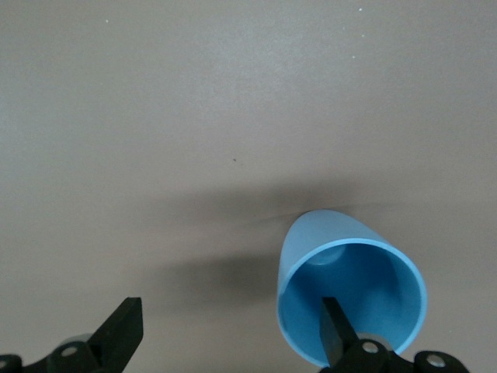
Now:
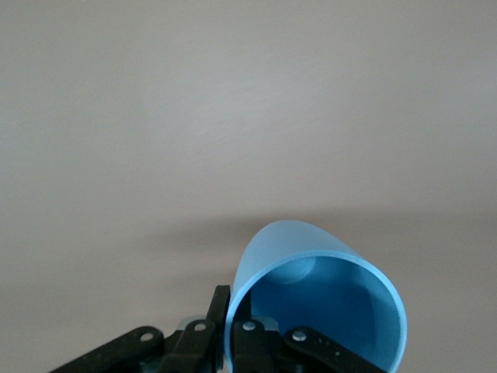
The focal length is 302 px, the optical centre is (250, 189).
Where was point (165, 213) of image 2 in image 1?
[319, 128]
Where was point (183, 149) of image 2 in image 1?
[346, 35]
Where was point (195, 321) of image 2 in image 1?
on the gripper
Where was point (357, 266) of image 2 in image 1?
moved
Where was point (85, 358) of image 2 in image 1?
on the gripper
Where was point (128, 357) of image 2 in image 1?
on the gripper
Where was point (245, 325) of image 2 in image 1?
on the gripper
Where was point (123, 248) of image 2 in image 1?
[263, 179]
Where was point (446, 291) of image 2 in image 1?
out of view
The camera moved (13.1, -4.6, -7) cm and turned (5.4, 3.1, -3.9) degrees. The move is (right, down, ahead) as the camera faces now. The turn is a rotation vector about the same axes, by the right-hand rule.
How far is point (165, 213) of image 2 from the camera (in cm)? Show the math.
In image 1: (319, 128)
Lens distortion: small
With the camera's turn undone = (319, 128) rotated by (-5.4, -3.1, 3.9) degrees = (304, 162)
Shift in x = 304 - 165 = 139 px
Pixels from centre = 304 - 250 = 54 px
Depth = (focal length * move right - pixels from centre * move ahead) / shift = (302 * 13.1 - 54 * (-7)) / 139 = (3956.2 - (-378)) / 139 = 4334.2 / 139 = 31.2 cm
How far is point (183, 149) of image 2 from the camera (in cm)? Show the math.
In image 1: (346, 35)
Lens distortion: small
With the camera's turn undone = (346, 35) rotated by (-5.4, -3.1, 3.9) degrees = (334, 77)
Shift in x = 334 - 183 = 151 px
Pixels from centre = 334 - 250 = 84 px
Depth = (focal length * move right - pixels from centre * move ahead) / shift = (302 * 13.1 - 84 * (-7)) / 151 = (3956.2 - (-588)) / 151 = 4544.2 / 151 = 30.1 cm
